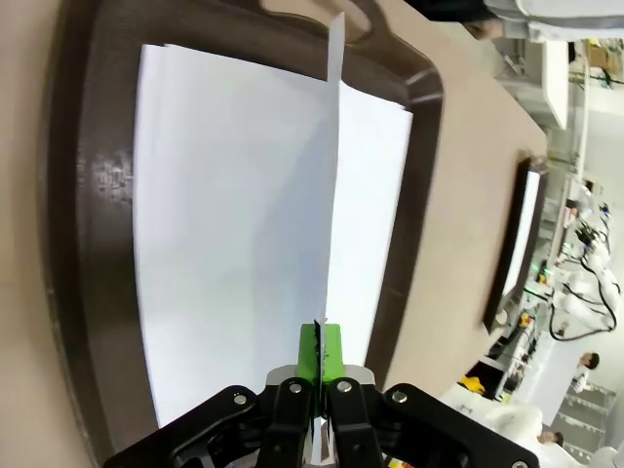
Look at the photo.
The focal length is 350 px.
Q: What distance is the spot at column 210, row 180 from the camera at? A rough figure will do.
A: 18 cm
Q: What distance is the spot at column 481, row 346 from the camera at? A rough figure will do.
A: 77 cm
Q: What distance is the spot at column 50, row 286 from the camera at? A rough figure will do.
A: 13 cm
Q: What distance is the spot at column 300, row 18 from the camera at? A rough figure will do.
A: 19 cm
